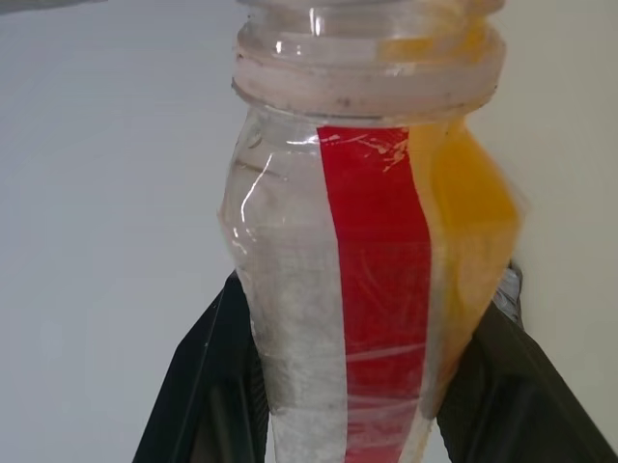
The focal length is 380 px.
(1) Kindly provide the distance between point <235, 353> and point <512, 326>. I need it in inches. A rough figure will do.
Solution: around 2 in
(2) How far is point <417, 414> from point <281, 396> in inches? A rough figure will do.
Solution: around 1 in
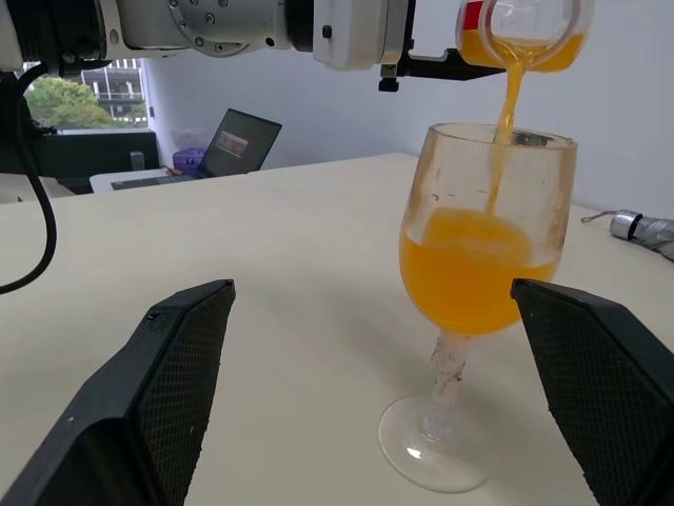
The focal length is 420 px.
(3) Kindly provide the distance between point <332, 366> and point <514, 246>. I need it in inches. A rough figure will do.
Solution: around 7 in
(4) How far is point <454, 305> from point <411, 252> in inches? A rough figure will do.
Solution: around 1 in
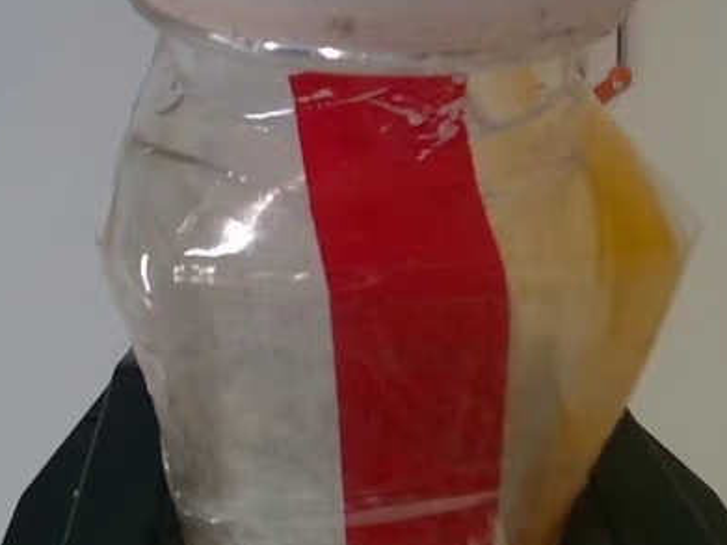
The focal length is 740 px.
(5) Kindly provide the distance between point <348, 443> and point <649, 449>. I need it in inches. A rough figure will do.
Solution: around 1 in
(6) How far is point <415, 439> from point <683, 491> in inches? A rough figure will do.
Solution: around 1 in
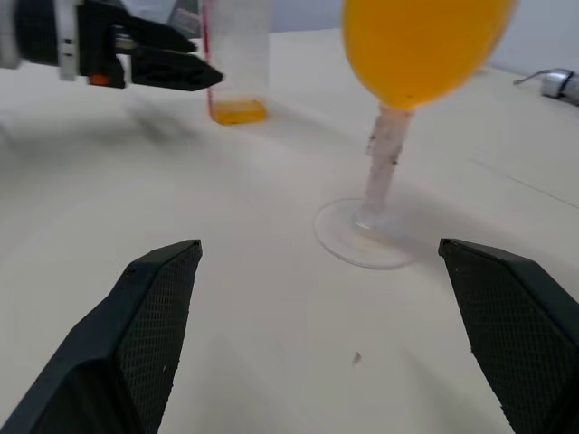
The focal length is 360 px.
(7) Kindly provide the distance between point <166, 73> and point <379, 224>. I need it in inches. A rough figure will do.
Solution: around 8 in
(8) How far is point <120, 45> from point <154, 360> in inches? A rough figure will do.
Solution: around 10 in
